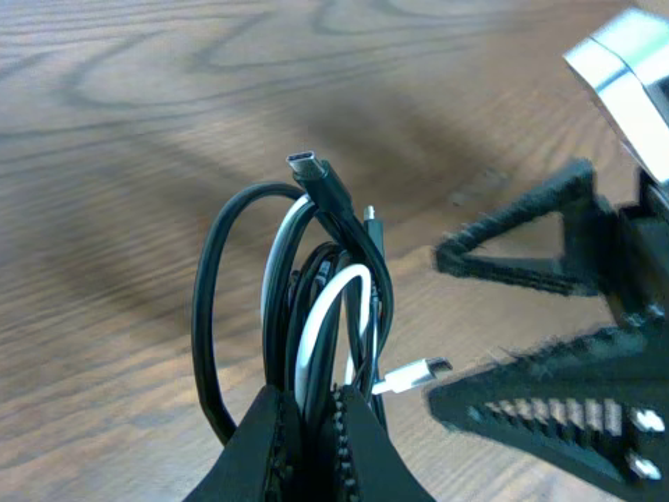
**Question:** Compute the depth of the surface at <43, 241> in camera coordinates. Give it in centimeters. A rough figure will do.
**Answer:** About 28 cm.

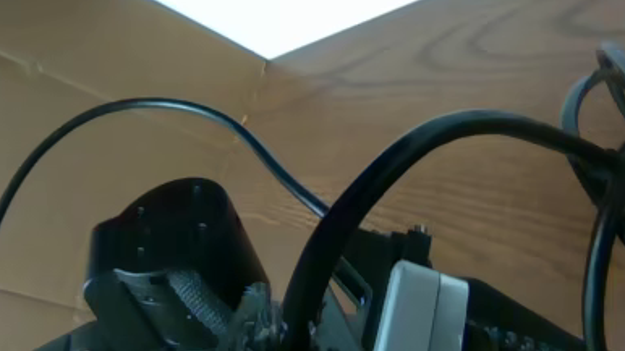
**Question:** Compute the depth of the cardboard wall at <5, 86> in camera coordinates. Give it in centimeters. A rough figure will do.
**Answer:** About 91 cm.

